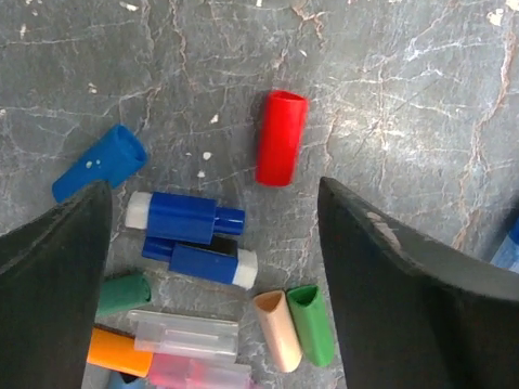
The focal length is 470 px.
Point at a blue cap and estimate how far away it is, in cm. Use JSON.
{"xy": [115, 156], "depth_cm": 15.2}
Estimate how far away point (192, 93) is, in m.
0.157
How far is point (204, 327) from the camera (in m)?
0.182
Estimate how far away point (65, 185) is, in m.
0.155
